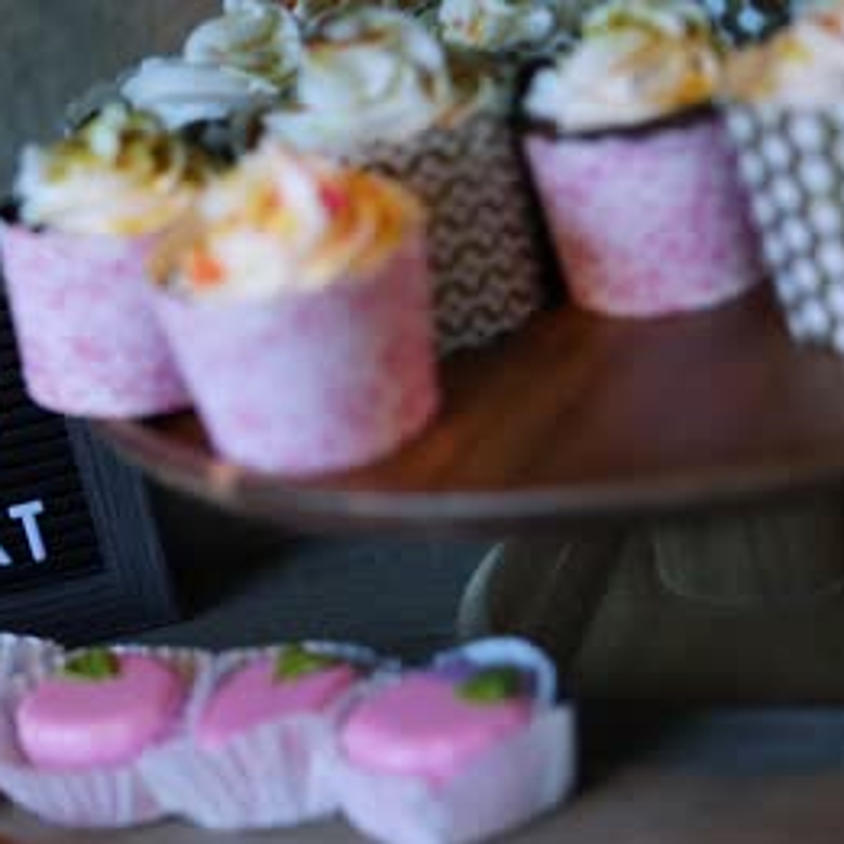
Check the length of the cupcake located at (431, 153). In inches, please. Reply in plain English.
The real-world length of the cupcake located at (431, 153) comes to approximately 3.2 inches.
Quick question, how long is the pink icing glaze located at (428, 729) (inches)? Reply in plain English.
The estimate for the length of the pink icing glaze located at (428, 729) is 1.8 inches.
The white frosting swirl located at (289, 227) — how long is it (inches)? Reply in plain English.
Based on the photo, the length of the white frosting swirl located at (289, 227) is estimated at 2.2 inches.
How far apart, point to point, are the pink icing glaze located at (428, 729) and the white frosting swirl located at (289, 227) (inches)? Reply in plain English.
The pink icing glaze located at (428, 729) and the white frosting swirl located at (289, 227) sit about 5.2 inches from each other.
Tell me how far into the scene the cupcake located at (431, 153) sits, measured from the camera. In inches, please. Reply in plain English.
The estimated depth of the cupcake located at (431, 153) from the camera is 26.6 inches.
Is the breadth of the pink cupcake liner located at (312, 370) smaller than 4 inches?
yes
